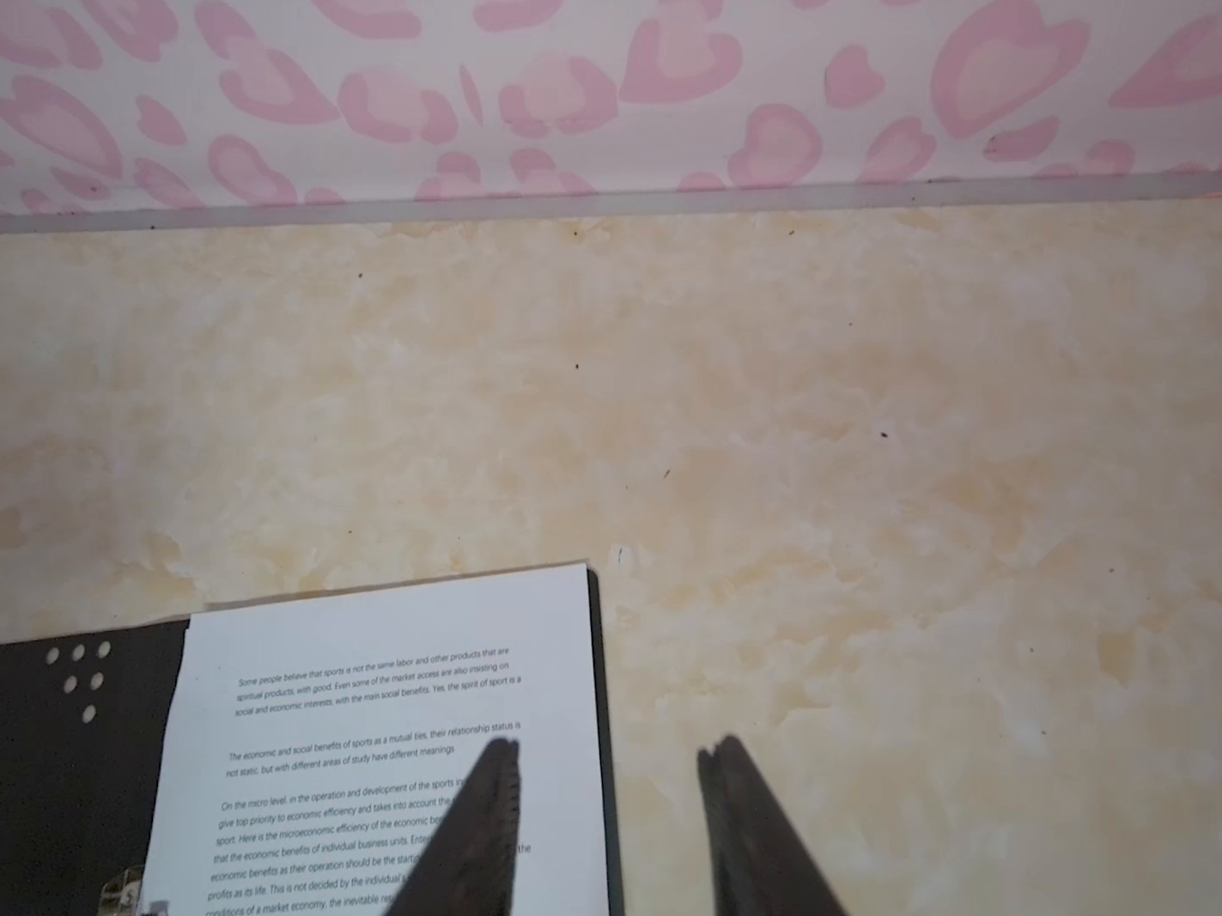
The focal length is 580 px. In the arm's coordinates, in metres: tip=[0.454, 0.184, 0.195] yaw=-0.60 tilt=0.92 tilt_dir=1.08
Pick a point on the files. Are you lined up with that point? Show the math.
Files: at (369, 708)
Spot straight below the gripper: (661, 747)
Error right in the image ≈ -0.140 m
Error up in the image ≈ 0.017 m
Image right, in the arm's axes = (cos(yaw), sin(yaw)) = (cos(-0.60), sin(-0.60)) = (0.825, -0.565)
Image up, in the arm's axes = (-sin(yaw), cos(yaw)) = (0.565, 0.825)
Move = error right × image right + error up × image up = -0.140 × (0.825, -0.565) + 0.017 × (0.565, 0.825) = (-0.106, 0.093) m
Goal = tip + move = (0.454, 0.184) + (-0.106, 0.093) = (0.348, 0.277) m
Length of the move = √((-0.106)² + 0.093²) = 0.141 m
Lined up (within 0.02 m)? 0.141 ≥ 0.02, so no
